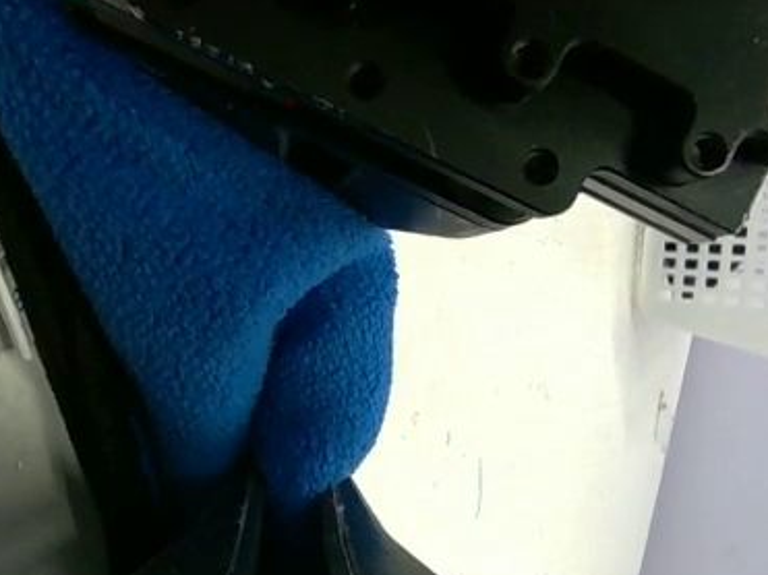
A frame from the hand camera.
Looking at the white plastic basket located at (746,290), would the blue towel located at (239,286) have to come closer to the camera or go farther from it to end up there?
farther

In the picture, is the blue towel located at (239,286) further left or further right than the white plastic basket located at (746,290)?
left

